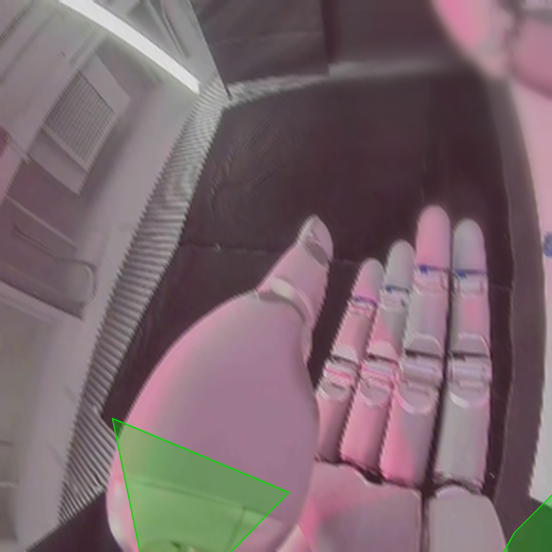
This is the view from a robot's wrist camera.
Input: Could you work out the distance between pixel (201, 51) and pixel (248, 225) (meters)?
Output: 2.042
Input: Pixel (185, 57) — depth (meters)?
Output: 2.190
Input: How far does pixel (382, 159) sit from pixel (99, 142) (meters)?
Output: 2.014
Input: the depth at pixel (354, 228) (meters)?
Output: 0.773
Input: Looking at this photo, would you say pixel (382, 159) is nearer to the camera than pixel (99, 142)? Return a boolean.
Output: true
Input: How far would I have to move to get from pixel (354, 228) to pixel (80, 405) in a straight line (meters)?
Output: 1.620
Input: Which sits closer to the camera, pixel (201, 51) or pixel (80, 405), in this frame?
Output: pixel (80, 405)
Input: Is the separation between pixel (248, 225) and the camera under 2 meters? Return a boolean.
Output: true
